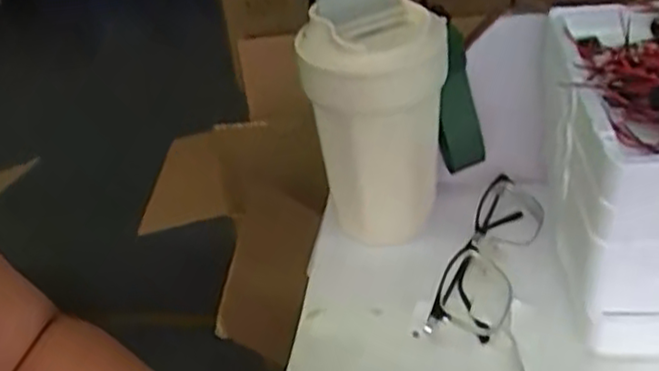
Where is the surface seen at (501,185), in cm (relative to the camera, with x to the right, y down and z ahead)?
(11.7, 0.0, 48.2)

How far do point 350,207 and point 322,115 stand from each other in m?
0.070

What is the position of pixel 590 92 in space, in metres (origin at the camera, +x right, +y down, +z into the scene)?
(0.131, -0.047, 0.352)

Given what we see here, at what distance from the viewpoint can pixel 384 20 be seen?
42.6 centimetres

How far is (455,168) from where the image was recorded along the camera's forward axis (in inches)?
19.55

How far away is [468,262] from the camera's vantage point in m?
0.430

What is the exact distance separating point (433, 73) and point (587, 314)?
153mm

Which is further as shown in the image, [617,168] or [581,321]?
[581,321]

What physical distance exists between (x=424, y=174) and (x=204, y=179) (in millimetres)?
605

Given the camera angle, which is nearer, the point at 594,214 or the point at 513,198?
the point at 594,214

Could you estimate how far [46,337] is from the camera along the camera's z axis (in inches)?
15.33

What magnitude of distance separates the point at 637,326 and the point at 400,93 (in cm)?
17.7

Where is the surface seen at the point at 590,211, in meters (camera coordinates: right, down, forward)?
(0.126, 0.012, 0.339)

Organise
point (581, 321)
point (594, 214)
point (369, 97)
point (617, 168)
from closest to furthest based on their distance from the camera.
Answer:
1. point (617, 168)
2. point (594, 214)
3. point (581, 321)
4. point (369, 97)

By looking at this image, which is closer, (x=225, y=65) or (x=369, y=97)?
(x=369, y=97)

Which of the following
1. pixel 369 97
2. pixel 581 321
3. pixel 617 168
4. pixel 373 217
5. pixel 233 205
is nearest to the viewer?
pixel 617 168

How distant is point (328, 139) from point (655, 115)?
0.182 meters

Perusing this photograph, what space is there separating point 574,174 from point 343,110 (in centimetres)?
13.5

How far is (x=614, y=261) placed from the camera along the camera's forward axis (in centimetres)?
33.7

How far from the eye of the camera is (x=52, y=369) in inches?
14.47

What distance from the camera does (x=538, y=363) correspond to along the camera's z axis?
1.231 feet

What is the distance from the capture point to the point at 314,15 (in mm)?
415

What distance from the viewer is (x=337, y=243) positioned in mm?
477
